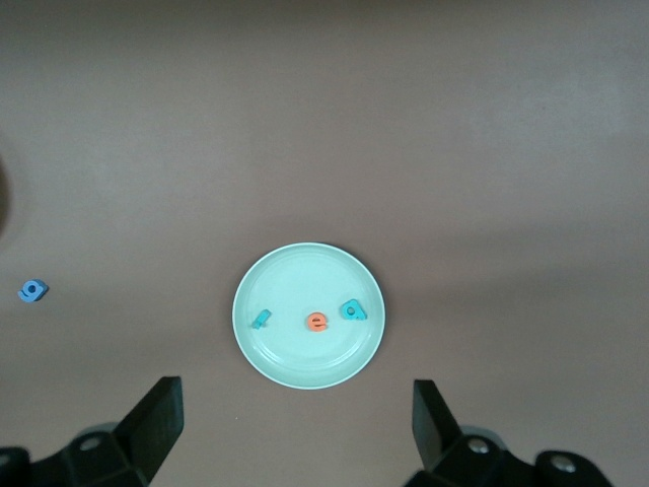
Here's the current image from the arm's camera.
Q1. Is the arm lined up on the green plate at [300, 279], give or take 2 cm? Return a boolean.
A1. false

